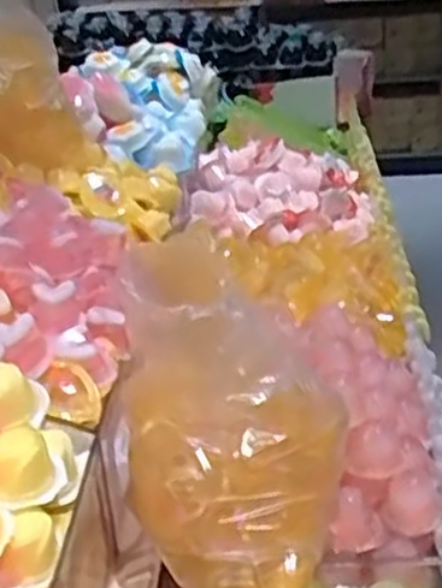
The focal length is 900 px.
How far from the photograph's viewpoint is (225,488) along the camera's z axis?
65.7 centimetres

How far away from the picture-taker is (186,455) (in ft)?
2.208

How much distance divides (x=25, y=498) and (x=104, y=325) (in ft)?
0.787

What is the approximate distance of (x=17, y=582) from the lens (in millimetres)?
580

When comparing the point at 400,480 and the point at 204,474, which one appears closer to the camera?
the point at 204,474

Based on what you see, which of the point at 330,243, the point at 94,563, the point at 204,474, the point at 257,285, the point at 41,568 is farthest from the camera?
the point at 330,243

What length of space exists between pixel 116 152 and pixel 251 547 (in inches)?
29.45

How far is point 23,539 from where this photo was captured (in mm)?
586

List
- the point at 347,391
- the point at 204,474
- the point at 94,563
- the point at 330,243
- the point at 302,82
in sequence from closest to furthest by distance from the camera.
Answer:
the point at 204,474 → the point at 94,563 → the point at 347,391 → the point at 330,243 → the point at 302,82

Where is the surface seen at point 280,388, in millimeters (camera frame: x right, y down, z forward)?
(45, 72, 674)

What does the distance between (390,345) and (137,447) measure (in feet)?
1.417

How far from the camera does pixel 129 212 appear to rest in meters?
1.117

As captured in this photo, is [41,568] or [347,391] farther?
[347,391]

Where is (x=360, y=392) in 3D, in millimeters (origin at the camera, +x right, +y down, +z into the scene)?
(134, 95, 854)

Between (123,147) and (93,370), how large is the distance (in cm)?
61.0

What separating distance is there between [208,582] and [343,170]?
94.0 cm

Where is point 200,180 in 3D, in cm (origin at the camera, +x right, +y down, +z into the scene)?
(-3.0, -17.4, 139.7)

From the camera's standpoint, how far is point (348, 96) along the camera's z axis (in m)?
2.011

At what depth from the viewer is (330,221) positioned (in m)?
1.384

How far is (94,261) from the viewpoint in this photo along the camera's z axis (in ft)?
2.925

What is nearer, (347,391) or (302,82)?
(347,391)

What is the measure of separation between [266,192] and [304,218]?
0.073 metres

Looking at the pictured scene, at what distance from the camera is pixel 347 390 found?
0.836 metres
